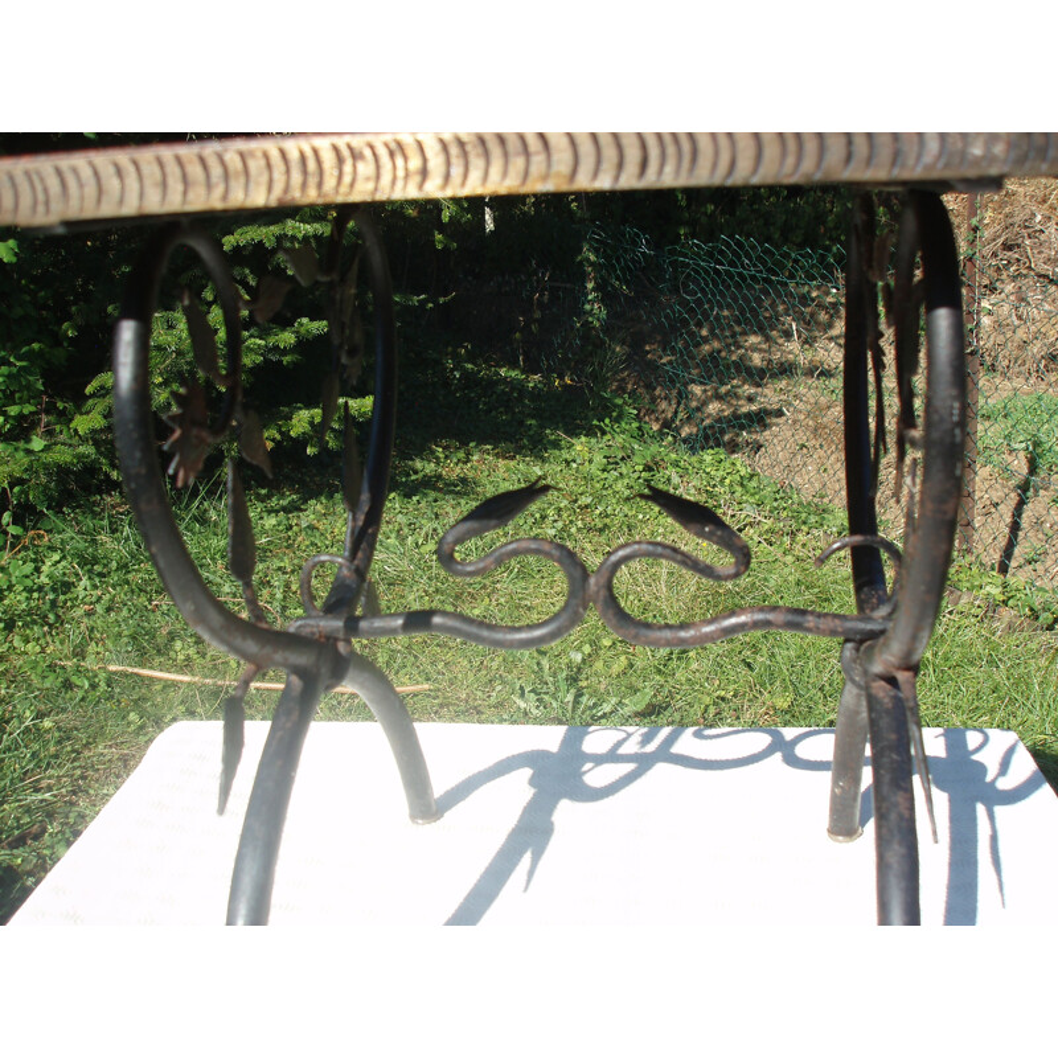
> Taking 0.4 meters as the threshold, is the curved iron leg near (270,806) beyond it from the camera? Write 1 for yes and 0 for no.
1
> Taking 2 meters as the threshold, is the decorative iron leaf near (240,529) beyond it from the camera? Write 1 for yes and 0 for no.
0
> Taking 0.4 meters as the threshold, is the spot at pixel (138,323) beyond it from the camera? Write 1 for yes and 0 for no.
1
